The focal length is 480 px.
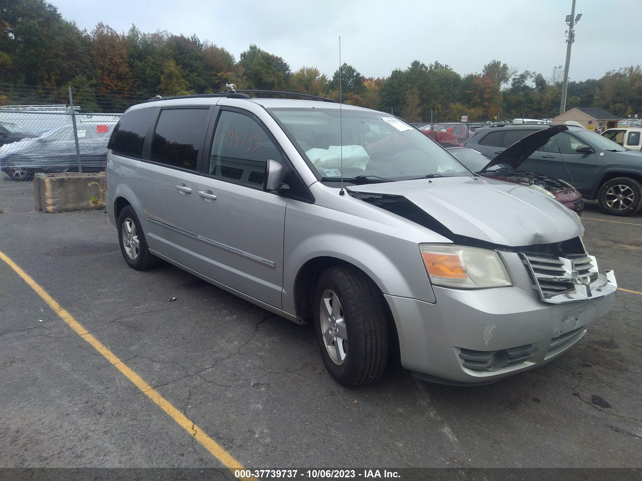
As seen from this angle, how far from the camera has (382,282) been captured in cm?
277

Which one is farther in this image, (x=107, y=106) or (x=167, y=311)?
(x=107, y=106)

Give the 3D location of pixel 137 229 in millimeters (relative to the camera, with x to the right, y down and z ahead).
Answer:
(-2080, -125, 5406)

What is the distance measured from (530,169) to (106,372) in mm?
9336

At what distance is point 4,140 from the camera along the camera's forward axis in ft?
50.0

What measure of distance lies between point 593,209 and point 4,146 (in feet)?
50.6

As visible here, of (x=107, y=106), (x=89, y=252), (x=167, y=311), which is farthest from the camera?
(x=107, y=106)

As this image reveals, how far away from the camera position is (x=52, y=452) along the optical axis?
2.57 meters

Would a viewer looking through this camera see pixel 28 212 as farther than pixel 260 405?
Yes

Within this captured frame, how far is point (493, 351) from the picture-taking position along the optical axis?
2600 mm

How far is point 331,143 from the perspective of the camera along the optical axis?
374 centimetres

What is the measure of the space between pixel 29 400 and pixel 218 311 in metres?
1.78

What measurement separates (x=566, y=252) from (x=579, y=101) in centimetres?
8215

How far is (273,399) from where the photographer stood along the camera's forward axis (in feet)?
10.1

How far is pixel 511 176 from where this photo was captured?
6523 millimetres

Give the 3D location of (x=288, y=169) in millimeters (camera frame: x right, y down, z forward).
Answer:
(-234, -507, 3404)

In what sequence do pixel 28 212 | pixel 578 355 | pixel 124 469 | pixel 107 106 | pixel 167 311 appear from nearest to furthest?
pixel 124 469, pixel 578 355, pixel 167 311, pixel 28 212, pixel 107 106

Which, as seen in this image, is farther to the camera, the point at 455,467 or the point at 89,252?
the point at 89,252

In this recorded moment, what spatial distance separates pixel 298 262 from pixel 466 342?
1.27 m

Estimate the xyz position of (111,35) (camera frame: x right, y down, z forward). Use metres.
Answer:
(-22.88, -22.47, 52.09)

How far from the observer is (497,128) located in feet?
35.9

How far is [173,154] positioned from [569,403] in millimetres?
3918

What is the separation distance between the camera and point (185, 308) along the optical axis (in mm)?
4609
